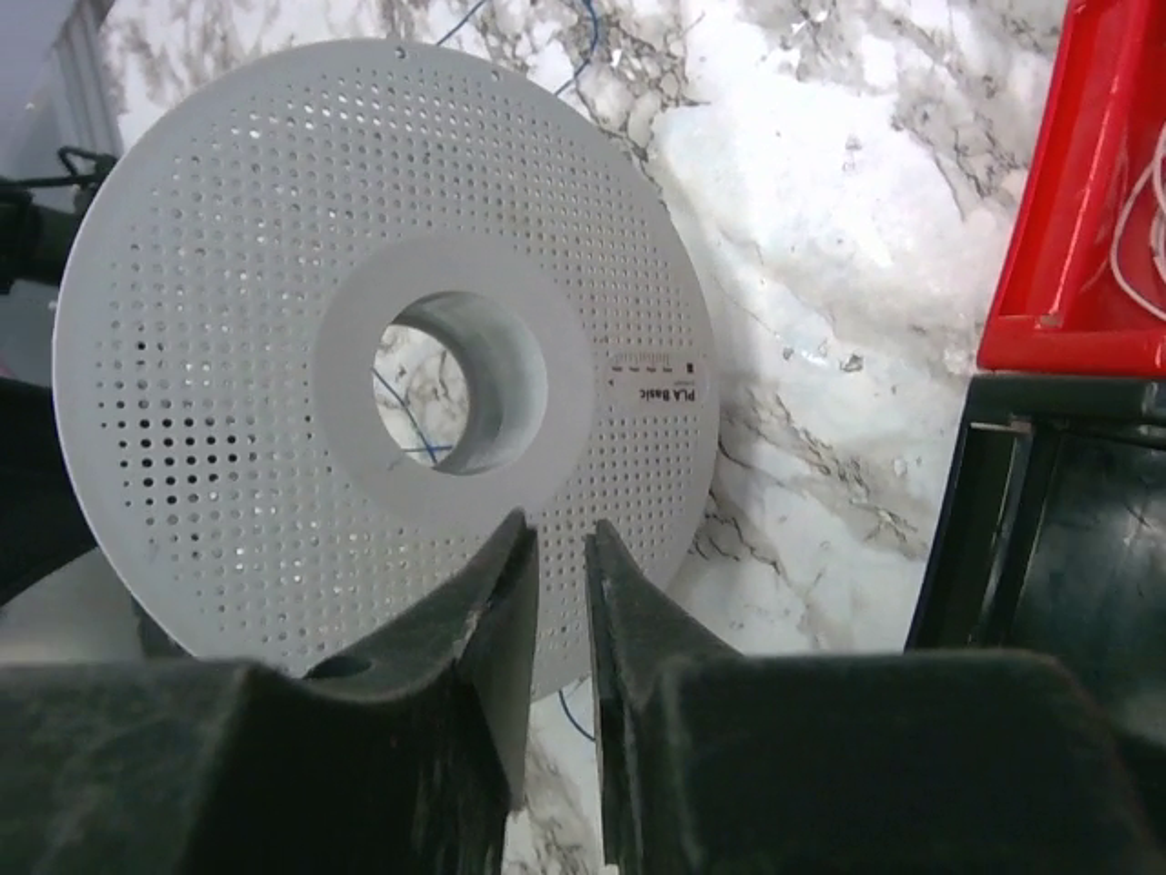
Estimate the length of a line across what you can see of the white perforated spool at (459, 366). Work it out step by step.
Actual size ~ 19.3 cm
Endpoints: (57, 333), (713, 387)
Size in pixels = sqrt((713 - 57)**2 + (387 - 333)**2) = 658 px
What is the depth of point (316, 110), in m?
0.190
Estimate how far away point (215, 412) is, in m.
0.173
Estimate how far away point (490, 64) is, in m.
0.220
